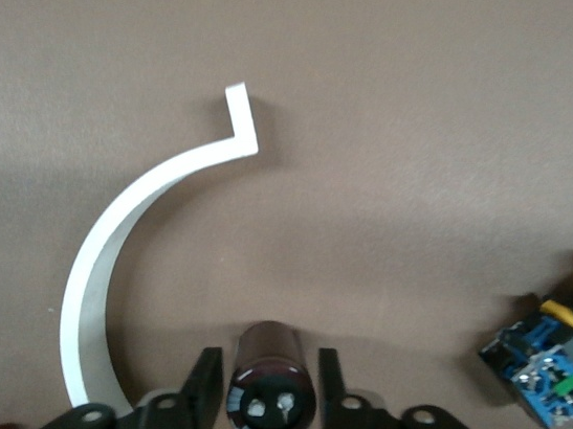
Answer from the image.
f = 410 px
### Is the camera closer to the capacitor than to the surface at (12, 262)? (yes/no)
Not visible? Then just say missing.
yes

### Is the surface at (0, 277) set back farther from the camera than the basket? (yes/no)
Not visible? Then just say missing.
missing

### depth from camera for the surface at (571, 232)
I'd estimate 17.2 centimeters.

